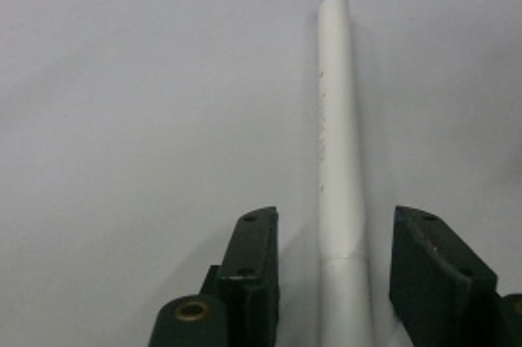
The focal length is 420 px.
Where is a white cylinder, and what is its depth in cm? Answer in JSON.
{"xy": [345, 324], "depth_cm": 9.5}
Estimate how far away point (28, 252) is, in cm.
11.4
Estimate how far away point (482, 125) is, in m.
0.147
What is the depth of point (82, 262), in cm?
11.3
